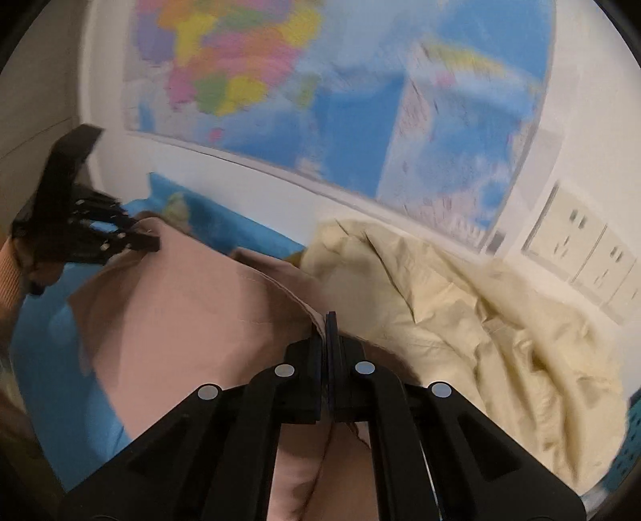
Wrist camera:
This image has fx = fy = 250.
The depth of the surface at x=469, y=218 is 8.6 inches.
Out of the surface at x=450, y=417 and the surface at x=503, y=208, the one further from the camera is the surface at x=503, y=208.
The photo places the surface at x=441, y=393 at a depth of 2.3 inches.
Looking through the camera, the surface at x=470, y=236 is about 8.9 inches away.
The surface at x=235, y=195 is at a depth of 15.7 inches.
